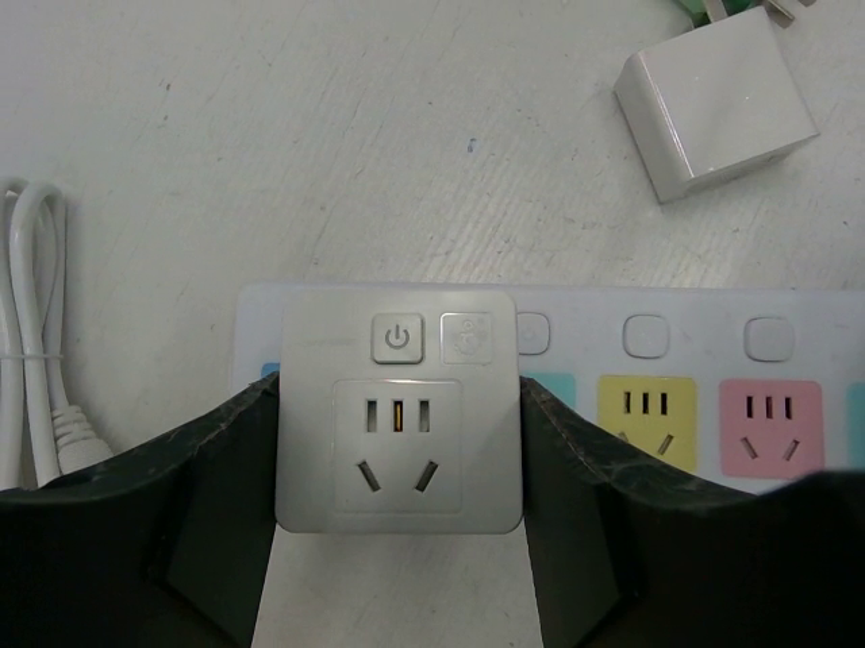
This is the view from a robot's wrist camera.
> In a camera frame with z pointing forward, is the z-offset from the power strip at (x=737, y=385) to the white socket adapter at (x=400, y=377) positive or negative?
Negative
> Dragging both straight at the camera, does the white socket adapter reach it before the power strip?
Yes
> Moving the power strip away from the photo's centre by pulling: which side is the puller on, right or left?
Right
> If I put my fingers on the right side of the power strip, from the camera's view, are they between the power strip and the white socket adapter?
No
